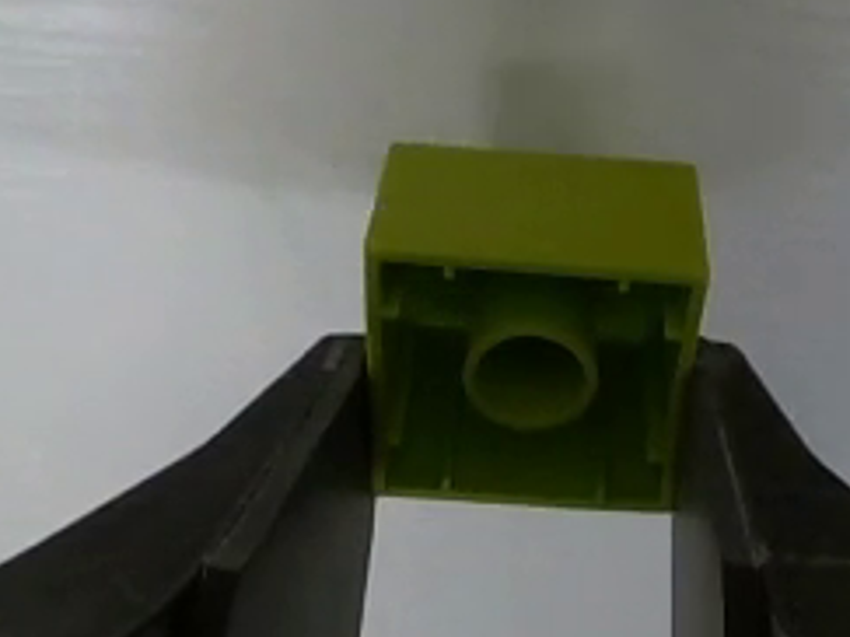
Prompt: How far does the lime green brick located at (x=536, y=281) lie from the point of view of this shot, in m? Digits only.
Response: 0.137

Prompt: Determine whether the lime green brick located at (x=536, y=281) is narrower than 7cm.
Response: Yes.

